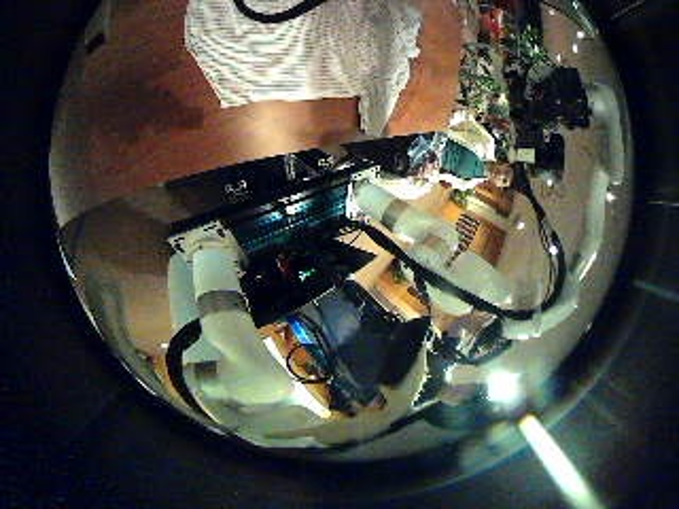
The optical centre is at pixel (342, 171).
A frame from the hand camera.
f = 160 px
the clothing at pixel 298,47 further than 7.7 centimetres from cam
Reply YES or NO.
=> YES
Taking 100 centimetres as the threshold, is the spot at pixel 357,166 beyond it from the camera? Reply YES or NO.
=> NO
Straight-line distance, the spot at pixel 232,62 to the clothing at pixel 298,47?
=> 9.1 centimetres
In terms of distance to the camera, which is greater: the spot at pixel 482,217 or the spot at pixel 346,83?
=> the spot at pixel 482,217
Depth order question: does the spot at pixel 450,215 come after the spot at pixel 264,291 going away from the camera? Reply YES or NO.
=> YES
